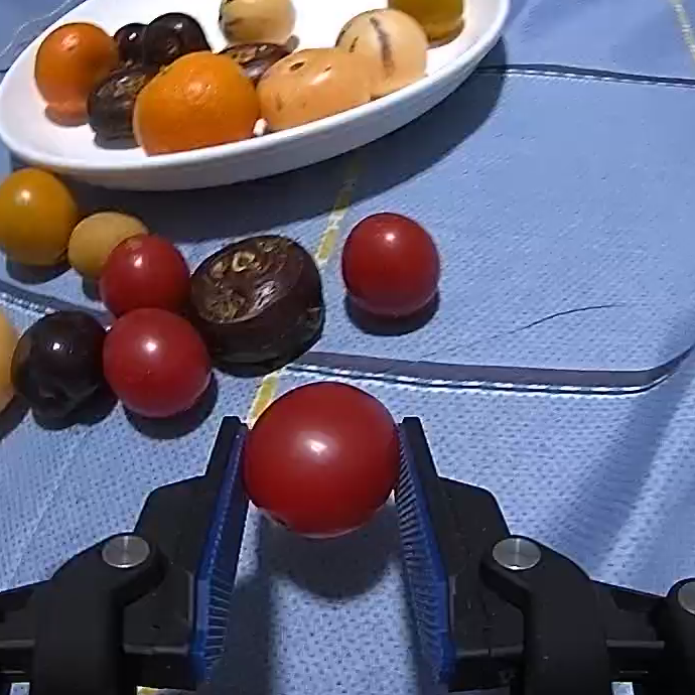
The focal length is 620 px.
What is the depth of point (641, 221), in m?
0.20
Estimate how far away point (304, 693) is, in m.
0.12
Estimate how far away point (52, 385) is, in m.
0.16
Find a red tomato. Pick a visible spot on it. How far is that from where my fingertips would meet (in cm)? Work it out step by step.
Where the fingertips would meet: pixel (328, 450), depth ≈ 12.9 cm
Red tomato: pixel (320, 458), depth ≈ 10.3 cm
Forward = object depth - fingertip depth = 10.3 - 12.9 = -2.6 cm
Right of the fingertips ≈ -0.2 cm
Down from the fingertips ≈ -0.6 cm
Total distance = √(forward² + right² + down²) = √((-2.6)² + (-0.2)² + (-0.6)²) = 2.7 cm
